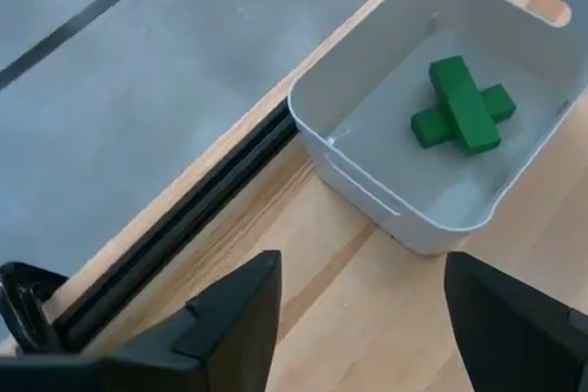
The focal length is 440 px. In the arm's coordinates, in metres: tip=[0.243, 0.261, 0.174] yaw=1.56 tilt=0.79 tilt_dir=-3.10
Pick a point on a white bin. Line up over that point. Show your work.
White bin: at (464, 65)
Spot straight below the gripper: (364, 351)
Gap right in the image: about 0.079 m
Gap up in the image: about 0.197 m
Image right, in the arm's axes = (cos(yaw), sin(yaw)) = (cos(1.56), sin(1.56)) = (0.011, 1.000)
Image up, in the arm's axes = (-sin(yaw), cos(yaw)) = (-1.000, 0.011)
Move = gap right * image right + gap up * image up = 0.079 * (0.011, 1.000) + 0.197 * (-1.000, 0.011) = (-0.196, 0.081) m
New position = tip + move = (0.243, 0.261) + (-0.196, 0.081) = (0.047, 0.342) m
Length of the move = sqrt((-0.196)^2 + 0.081^2) = 0.212 m
Lined up before the move (within 0.02 m)? 0.212 >= 0.02, so no
